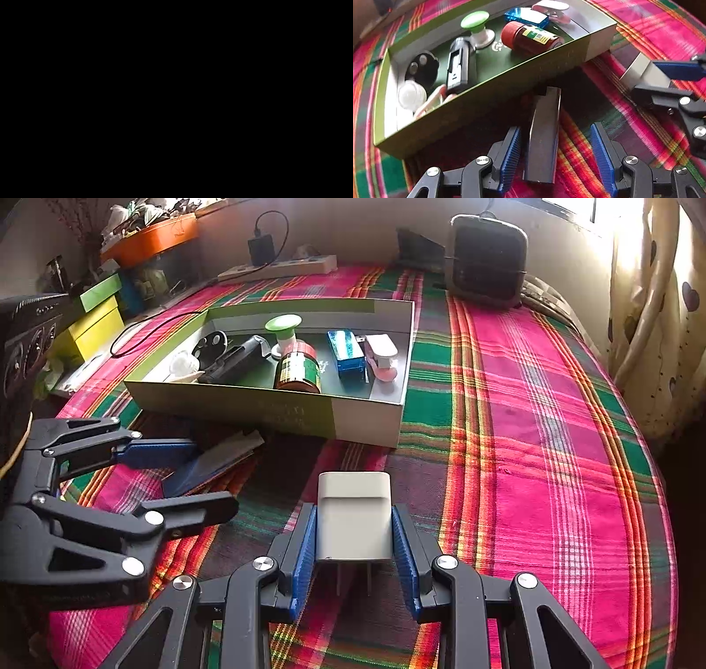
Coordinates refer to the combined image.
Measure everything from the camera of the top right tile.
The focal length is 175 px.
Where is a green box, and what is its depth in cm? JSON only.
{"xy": [488, 93], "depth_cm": 11.5}
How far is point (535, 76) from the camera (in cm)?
13.4
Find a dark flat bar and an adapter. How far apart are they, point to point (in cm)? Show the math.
Dark flat bar: pixel (542, 136), depth ~ 11.5 cm
Adapter: pixel (637, 69), depth ~ 13.0 cm
Gap across the image ~ 8.8 cm
Depth gap = 13.0 - 11.5 = 1.5 cm
Distance = sqrt(gap across the image**2 + depth gap**2) = sqrt(8.8**2 + 1.5**2) = 8.9 cm
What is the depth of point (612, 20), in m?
0.155
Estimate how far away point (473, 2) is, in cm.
19.3
